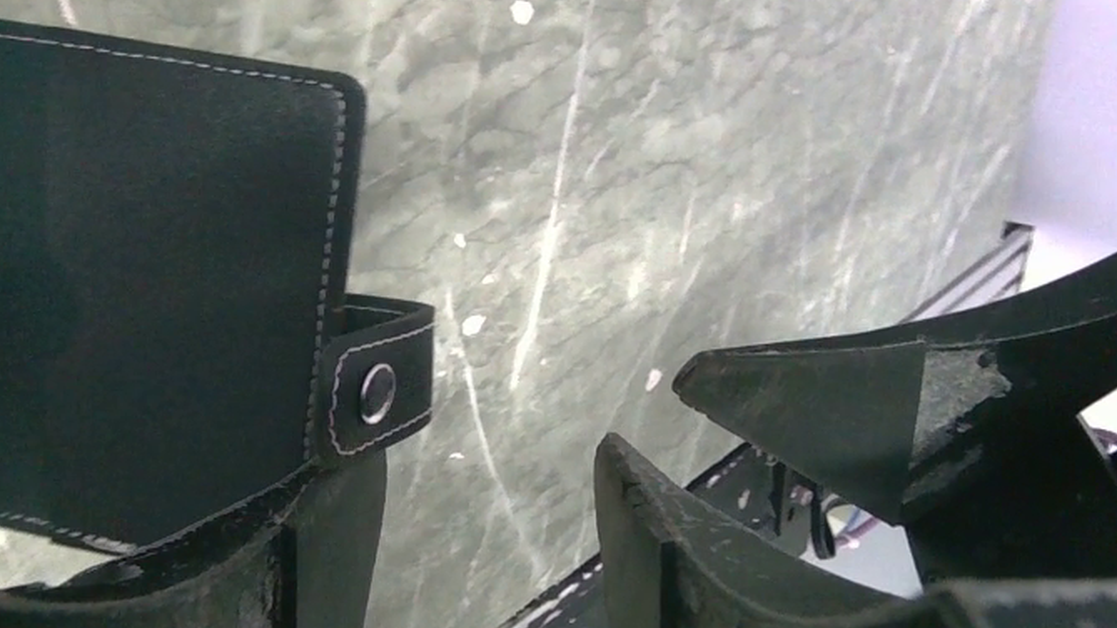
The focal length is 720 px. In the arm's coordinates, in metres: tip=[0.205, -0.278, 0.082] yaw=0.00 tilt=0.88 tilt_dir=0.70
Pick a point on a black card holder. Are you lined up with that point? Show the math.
Black card holder: pixel (179, 358)
Where the gripper would land if lowered vertically: (319, 345)
Error right in the picture ~ -0.048 m
Error up in the picture ~ 0.021 m
Picture right, in the arm's axes = (cos(yaw), sin(yaw)) = (cos(0.00), sin(0.00)) = (1.000, 0.000)
Picture up, in the arm's axes = (-sin(yaw), cos(yaw)) = (0.000, 1.000)
Move = error right * picture right + error up * picture up = -0.048 * (1.000, 0.000) + 0.021 * (0.000, 1.000) = (-0.048, 0.021) m
New position = tip + move = (0.205, -0.278) + (-0.048, 0.021) = (0.157, -0.257) m
Length of the move = sqrt((-0.048)**2 + 0.021**2) = 0.052 m
Lined up (within 0.02 m)? 0.052 >= 0.02, so no
